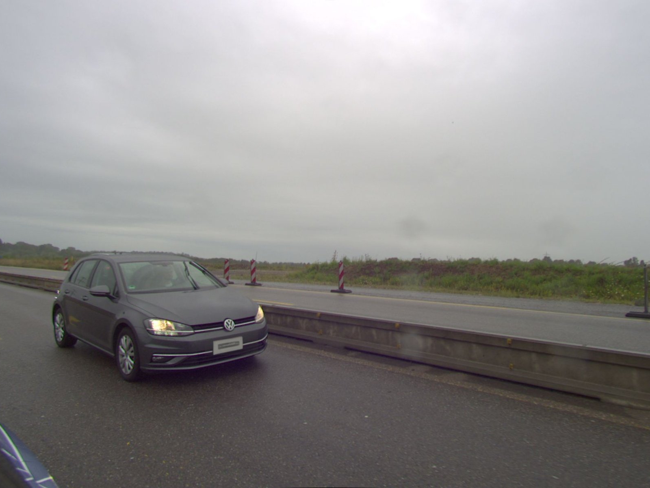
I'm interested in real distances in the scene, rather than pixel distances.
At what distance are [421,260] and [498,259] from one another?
4.63 meters

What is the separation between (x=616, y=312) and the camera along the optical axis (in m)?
10.4

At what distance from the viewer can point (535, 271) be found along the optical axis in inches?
772

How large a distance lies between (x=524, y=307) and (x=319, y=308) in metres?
5.94

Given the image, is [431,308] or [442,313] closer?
[442,313]

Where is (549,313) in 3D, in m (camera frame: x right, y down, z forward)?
(5.70, 1.71, 10.16)

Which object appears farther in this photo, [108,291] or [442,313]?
[442,313]

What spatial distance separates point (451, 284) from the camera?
20909mm

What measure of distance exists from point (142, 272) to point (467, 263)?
19349 millimetres

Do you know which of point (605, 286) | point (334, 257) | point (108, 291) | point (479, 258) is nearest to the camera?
point (108, 291)

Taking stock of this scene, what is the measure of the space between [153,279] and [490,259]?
19490 mm

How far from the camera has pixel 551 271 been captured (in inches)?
754

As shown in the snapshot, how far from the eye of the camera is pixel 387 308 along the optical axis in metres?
11.1

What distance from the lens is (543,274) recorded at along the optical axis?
749 inches

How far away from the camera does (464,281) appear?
816 inches

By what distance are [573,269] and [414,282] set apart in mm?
7750

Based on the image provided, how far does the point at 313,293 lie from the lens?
1627cm

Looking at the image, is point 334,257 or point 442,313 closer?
point 442,313

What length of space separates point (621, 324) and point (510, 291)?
26.9ft

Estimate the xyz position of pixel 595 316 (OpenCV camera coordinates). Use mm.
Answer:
(6615, 1725, 9762)

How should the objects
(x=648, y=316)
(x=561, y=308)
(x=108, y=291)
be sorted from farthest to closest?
(x=561, y=308)
(x=648, y=316)
(x=108, y=291)

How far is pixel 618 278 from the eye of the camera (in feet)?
54.8

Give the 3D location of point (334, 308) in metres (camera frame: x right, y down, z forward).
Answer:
(0.26, 1.71, 11.14)
